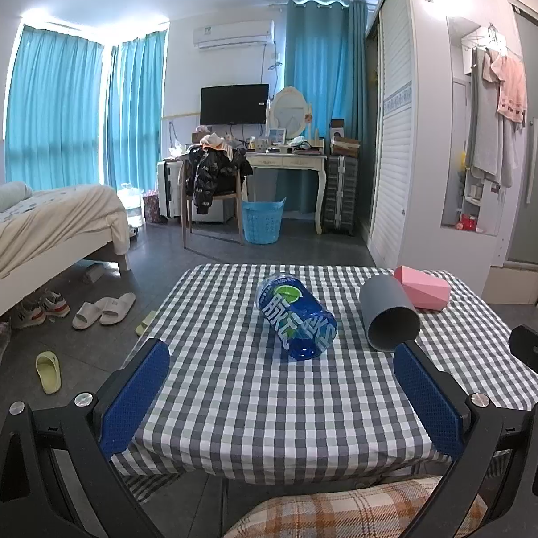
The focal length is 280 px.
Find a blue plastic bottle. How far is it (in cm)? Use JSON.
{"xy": [297, 314], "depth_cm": 30.0}
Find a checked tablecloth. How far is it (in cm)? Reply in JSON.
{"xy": [268, 396], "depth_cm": 26.1}
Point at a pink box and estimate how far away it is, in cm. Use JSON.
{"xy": [422, 291], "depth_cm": 39.1}
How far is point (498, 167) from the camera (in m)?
0.96
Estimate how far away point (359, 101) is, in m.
2.25
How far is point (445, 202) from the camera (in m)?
1.20
